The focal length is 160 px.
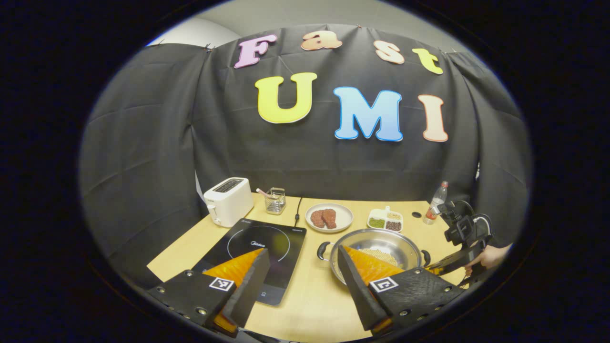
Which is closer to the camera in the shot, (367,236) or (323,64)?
(367,236)

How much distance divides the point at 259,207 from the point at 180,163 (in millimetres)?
635

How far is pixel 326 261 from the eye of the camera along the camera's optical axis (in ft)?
1.35

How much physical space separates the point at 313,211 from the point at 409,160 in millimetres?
625

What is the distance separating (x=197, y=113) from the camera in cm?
84.0

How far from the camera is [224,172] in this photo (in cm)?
98.3

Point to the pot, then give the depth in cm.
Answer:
(381, 237), 45.4 cm

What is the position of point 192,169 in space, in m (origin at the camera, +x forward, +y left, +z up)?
(0.850, 0.780, 0.042)

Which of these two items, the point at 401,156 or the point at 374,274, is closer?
the point at 374,274

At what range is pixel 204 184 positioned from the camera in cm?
96.1

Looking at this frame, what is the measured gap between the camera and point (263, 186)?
0.96 m

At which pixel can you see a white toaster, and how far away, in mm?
(228, 200), 565 mm

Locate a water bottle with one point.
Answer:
[435,203]

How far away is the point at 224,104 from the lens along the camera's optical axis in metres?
0.79

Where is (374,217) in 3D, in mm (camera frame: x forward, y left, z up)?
(618, -316, -224)

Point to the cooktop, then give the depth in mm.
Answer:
[276,244], 444 mm

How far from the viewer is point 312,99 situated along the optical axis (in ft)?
2.31

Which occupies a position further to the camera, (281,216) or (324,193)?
(324,193)

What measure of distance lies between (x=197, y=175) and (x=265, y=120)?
68.6cm

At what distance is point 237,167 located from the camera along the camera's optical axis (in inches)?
37.38

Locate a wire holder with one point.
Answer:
(275, 200)

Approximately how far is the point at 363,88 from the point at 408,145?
1.379 ft
